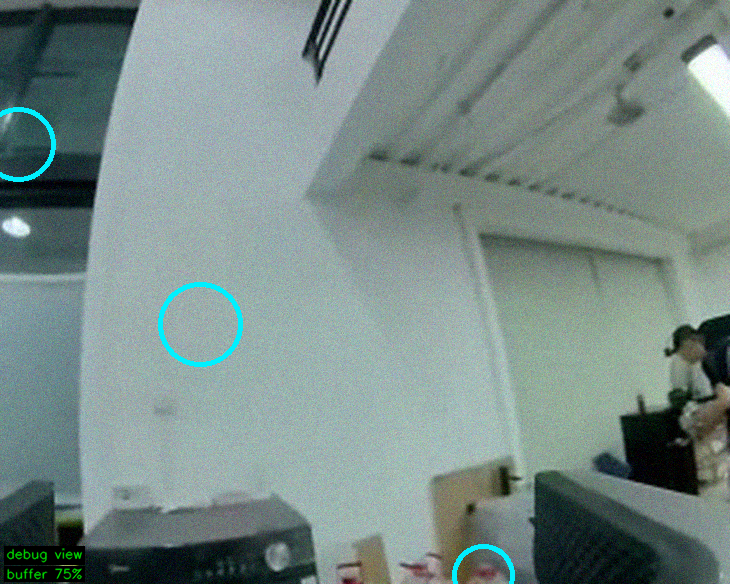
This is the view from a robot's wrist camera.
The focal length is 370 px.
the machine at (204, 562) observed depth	0.71 meters
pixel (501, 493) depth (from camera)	2.04 meters
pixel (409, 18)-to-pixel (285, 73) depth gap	1.26 meters
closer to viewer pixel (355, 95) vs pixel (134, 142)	Pixel (355, 95)
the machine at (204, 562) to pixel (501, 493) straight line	1.87 meters
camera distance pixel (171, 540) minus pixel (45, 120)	-1.24 meters
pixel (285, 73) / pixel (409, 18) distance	1.58 meters
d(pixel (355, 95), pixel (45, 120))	2.29 meters
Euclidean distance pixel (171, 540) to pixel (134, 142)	2.00 meters
